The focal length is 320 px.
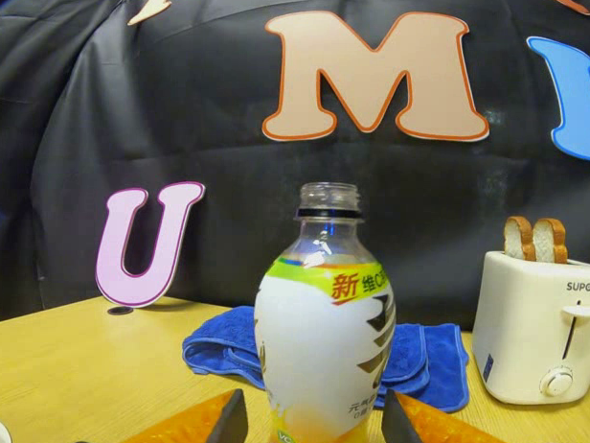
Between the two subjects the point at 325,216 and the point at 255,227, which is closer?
the point at 325,216

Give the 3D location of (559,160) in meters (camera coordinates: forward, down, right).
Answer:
(0.411, -0.163, 0.499)

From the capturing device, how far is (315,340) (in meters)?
0.123

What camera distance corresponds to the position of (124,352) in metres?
0.370

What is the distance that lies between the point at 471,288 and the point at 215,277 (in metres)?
0.537

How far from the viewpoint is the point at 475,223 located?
1.563 feet

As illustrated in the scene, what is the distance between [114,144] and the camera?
29.30 inches

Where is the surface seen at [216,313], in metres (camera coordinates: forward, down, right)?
(0.585, 0.208, -0.165)

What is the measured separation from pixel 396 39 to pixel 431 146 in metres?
0.251

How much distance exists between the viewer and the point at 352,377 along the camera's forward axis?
0.409 ft

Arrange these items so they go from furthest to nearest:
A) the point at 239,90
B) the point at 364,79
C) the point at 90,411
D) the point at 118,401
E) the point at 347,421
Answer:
the point at 239,90
the point at 364,79
the point at 118,401
the point at 90,411
the point at 347,421

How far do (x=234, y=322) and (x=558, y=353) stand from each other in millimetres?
431

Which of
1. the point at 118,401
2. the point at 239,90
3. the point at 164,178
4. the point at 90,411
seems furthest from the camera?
the point at 164,178

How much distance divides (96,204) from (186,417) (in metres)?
0.834

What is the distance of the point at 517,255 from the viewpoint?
0.311m

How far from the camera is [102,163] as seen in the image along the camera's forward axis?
75.1cm

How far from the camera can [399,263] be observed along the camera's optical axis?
522mm

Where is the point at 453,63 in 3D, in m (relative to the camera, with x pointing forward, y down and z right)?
(0.440, -0.350, 0.277)

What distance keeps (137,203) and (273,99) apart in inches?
17.31

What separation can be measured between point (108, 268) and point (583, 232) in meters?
1.072

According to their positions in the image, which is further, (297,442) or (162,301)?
(162,301)

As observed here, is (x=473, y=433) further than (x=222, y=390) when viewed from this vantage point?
No

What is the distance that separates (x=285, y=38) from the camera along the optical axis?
1.635 ft
